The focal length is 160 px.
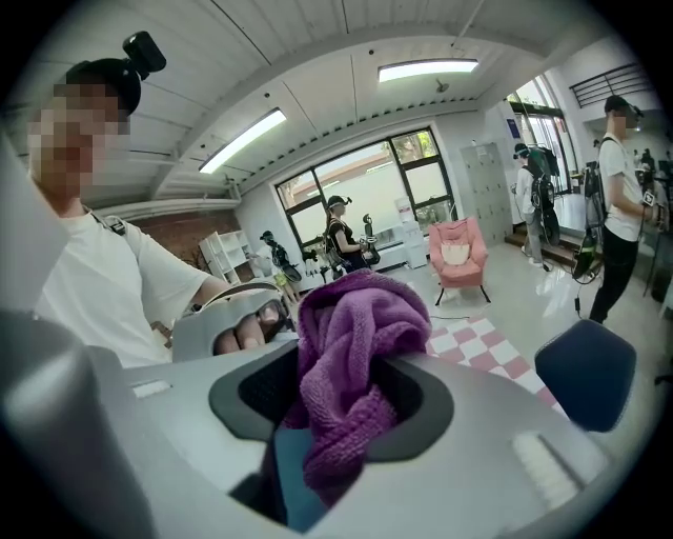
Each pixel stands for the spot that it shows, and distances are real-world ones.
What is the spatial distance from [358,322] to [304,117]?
2.825 m

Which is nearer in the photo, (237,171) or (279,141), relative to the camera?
(279,141)

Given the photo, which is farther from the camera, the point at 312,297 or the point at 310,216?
the point at 310,216

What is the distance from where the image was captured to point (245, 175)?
2840 millimetres

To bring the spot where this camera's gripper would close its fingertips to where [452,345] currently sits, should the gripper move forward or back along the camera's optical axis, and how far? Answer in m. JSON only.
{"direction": "forward", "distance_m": 0.358}

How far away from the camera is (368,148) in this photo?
273.4cm

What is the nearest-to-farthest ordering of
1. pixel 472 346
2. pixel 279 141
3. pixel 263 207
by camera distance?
pixel 472 346
pixel 279 141
pixel 263 207

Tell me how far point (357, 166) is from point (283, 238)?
7.065 feet

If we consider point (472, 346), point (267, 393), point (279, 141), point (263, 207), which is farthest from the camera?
point (263, 207)

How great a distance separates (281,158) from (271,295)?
11.711ft

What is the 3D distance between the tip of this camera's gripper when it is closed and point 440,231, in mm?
2252

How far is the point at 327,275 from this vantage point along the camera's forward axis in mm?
3350

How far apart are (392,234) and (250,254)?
3077mm

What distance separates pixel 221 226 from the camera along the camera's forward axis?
289.7cm

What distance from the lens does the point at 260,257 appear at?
10.501 ft

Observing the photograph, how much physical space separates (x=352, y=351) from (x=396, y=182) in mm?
3486

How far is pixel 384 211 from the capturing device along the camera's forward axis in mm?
3071

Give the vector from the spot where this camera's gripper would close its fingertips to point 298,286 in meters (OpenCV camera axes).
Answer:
(-0.781, 0.454, 3.479)

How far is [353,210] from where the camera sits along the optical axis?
3.188 m

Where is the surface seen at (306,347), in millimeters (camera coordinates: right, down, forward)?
(-14, 46, 82)

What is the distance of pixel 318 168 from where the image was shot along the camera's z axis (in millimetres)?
3039

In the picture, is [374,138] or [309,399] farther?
[374,138]

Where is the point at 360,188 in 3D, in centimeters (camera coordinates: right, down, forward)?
(56.3, -154.0, 303.1)

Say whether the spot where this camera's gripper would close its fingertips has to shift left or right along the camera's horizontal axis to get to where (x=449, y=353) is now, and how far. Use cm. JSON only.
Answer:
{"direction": "right", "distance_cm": 42.0}

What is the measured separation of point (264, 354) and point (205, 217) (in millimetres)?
3590

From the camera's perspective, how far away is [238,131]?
1.537 m

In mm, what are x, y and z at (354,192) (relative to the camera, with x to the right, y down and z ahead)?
(459, -1484, 3071)
